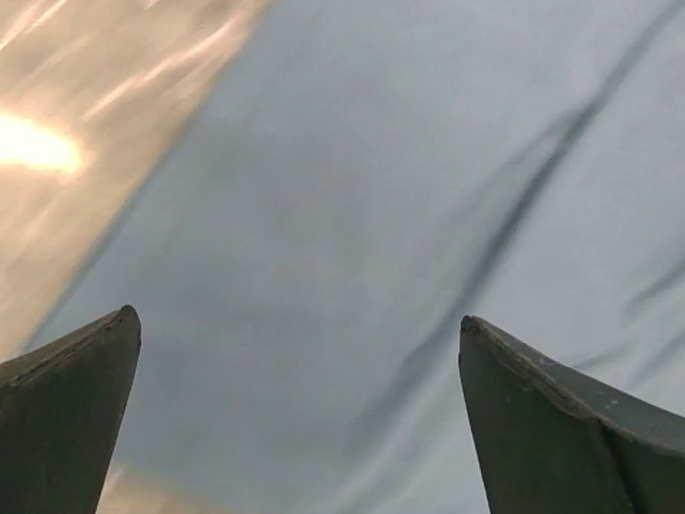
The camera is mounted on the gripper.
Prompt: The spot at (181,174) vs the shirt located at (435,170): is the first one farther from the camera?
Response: Nope

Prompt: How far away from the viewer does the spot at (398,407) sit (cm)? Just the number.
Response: 34.5

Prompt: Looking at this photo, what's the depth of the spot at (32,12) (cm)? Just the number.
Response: 23.9

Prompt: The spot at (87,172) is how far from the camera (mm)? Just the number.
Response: 255

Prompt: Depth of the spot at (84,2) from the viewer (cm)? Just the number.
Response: 24.8

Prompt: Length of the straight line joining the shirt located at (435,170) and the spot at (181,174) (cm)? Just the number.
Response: 15.3

